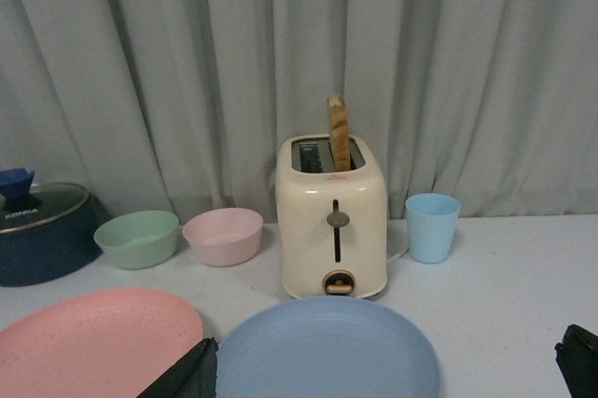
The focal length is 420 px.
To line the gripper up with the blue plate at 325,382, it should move 2.0 centimeters to the left and 25.7 centimeters down.
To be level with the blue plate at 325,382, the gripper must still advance 21.8 centimeters.
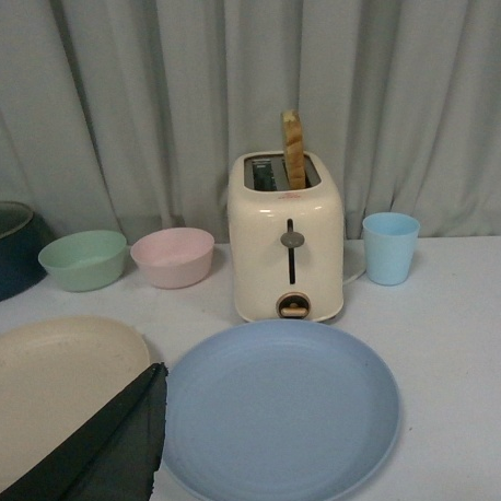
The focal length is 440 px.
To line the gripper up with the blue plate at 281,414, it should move 1.8 centimeters to the left and 25.7 centimeters down.
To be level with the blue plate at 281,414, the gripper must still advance 21.2 centimeters.
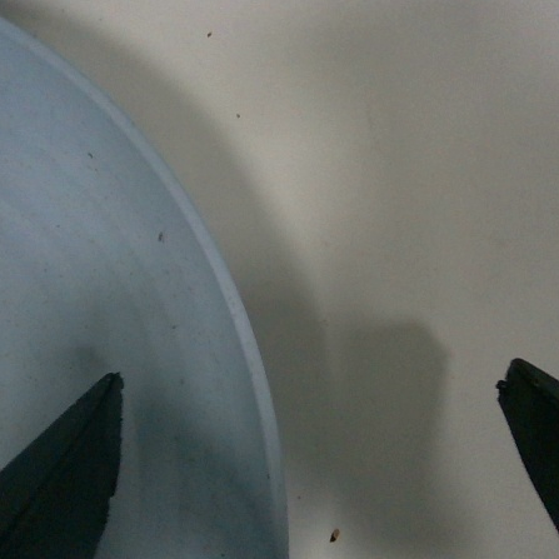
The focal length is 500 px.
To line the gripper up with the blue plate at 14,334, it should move 5.9 centimeters to the left and 0.3 centimeters up.
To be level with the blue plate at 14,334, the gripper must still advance 0.9 centimeters.
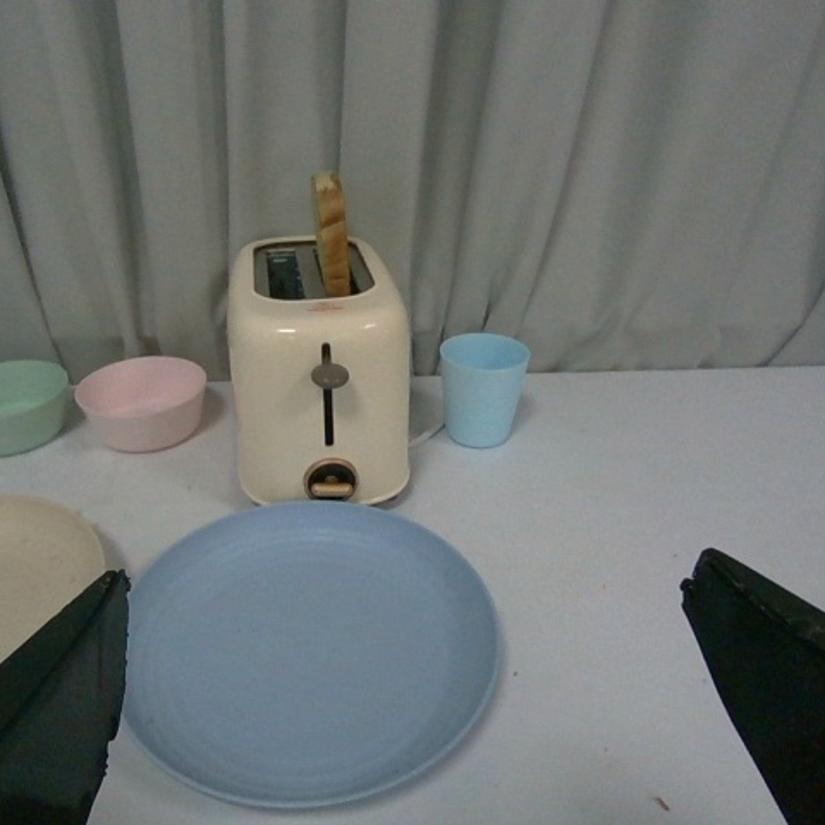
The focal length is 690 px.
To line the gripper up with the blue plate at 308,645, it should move 1.9 centimeters to the left and 25.6 centimeters down.
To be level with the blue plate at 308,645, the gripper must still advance 21.5 centimeters.
